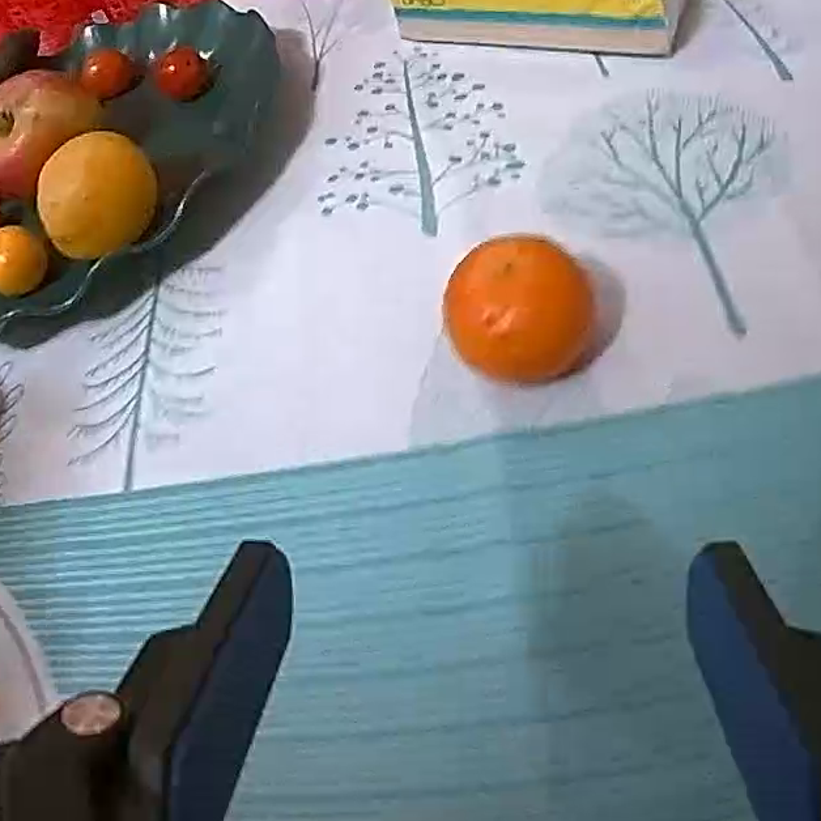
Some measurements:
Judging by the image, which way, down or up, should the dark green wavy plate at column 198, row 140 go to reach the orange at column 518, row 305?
down
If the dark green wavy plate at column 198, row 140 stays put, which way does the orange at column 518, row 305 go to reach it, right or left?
left
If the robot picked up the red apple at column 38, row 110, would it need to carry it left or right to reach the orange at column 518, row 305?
right
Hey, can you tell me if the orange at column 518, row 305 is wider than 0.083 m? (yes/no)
no
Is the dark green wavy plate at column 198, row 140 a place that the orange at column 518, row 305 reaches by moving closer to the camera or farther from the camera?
farther
